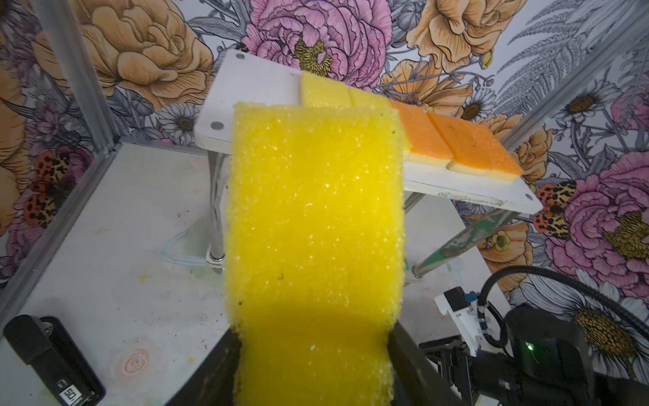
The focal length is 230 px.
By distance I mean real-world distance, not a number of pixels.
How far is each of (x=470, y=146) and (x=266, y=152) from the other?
37.7 centimetres

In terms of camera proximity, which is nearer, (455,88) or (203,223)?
(203,223)

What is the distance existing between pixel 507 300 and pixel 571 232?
0.865 ft

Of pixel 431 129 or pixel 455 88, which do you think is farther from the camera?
pixel 455 88

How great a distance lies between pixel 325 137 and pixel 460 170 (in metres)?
0.326

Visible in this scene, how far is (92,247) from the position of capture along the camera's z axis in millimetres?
428

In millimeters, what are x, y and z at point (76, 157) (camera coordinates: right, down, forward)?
(-586, -99, 515)

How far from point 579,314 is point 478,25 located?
2.385 feet

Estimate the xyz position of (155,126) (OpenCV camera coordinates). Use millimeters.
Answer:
(-469, -198, 611)

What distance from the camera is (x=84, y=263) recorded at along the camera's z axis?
0.411 metres

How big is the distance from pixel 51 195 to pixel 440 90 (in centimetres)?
96.1

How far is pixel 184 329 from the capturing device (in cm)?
40.9

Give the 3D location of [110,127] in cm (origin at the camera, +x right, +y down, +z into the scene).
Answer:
(-56.1, -18.4, 57.0)

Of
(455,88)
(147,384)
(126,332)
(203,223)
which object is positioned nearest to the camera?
(147,384)

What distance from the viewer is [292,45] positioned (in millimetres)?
507

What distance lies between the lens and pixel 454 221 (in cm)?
86.1

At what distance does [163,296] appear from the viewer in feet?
1.393

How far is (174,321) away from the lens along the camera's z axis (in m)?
0.410

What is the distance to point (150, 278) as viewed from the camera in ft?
1.424

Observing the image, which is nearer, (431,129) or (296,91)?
(296,91)

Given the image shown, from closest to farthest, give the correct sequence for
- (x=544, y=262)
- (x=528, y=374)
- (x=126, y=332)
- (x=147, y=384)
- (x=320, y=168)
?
(x=320, y=168) → (x=528, y=374) → (x=147, y=384) → (x=126, y=332) → (x=544, y=262)

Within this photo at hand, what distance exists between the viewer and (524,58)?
1.988 feet

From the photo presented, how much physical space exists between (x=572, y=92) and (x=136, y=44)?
1125 mm
